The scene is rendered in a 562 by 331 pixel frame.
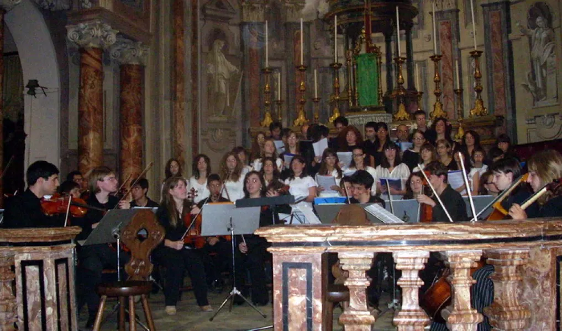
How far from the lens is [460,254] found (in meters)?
3.10

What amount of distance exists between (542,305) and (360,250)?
102cm

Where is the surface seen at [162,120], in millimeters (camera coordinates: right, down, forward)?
(-1992, -755, 11219)

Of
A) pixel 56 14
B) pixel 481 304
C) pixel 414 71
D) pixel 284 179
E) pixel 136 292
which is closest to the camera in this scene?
pixel 481 304

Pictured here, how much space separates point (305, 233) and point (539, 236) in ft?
3.84

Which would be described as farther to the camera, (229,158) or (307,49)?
(307,49)

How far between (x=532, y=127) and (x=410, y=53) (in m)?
2.47

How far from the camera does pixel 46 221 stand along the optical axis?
16.7 ft

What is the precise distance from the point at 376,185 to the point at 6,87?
8935 mm

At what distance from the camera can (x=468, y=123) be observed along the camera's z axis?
33.6 ft

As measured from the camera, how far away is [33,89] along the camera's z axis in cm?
994

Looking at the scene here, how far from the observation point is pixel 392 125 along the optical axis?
33.5 ft

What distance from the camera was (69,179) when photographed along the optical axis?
25.9 feet

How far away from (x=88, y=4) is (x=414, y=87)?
6023 millimetres

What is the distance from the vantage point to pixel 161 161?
36.7 feet

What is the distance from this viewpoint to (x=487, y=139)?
10.2 meters

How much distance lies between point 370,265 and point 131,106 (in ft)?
26.5

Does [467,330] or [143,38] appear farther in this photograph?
[143,38]

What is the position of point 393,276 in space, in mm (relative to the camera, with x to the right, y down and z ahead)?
(1066, 1058, 6359)

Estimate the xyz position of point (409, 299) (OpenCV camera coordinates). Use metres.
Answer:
(0.60, 0.62, 3.10)

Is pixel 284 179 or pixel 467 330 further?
pixel 284 179

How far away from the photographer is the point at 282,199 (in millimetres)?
5344

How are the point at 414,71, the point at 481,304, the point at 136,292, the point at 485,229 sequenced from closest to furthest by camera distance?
the point at 485,229
the point at 481,304
the point at 136,292
the point at 414,71
